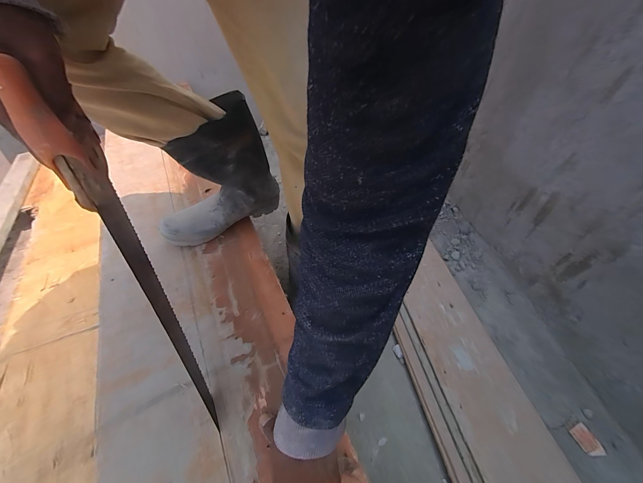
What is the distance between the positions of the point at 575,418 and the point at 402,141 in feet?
2.359

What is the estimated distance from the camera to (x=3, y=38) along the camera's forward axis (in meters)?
0.220

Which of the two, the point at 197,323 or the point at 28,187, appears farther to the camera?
the point at 28,187

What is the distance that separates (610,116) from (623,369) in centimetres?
44.4

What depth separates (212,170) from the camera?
1.633 feet

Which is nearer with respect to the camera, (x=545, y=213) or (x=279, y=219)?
(x=545, y=213)

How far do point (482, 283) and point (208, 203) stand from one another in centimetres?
70.9

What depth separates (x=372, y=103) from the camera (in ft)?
0.382

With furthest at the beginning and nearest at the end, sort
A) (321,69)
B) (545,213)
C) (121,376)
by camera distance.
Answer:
(545,213) > (121,376) > (321,69)

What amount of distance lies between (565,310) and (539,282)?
7.6cm

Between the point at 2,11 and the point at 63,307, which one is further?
the point at 63,307

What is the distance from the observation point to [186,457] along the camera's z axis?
0.358m

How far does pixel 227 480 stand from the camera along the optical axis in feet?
1.139

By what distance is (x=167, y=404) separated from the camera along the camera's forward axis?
394 millimetres

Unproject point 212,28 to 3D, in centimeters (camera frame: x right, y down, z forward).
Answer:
(-43.6, -85.3, 112.6)

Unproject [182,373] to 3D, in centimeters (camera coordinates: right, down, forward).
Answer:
(-20.6, 19.5, 41.6)

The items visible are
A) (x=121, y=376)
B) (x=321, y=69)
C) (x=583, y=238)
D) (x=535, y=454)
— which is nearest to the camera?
(x=321, y=69)

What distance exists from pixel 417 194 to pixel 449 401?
0.527 meters

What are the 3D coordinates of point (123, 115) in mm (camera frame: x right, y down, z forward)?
(-269, -171, 381)

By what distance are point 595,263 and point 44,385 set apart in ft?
3.560

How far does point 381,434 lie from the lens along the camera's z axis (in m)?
0.535

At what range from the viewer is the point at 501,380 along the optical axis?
1.794 feet

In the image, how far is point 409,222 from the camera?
0.527 feet
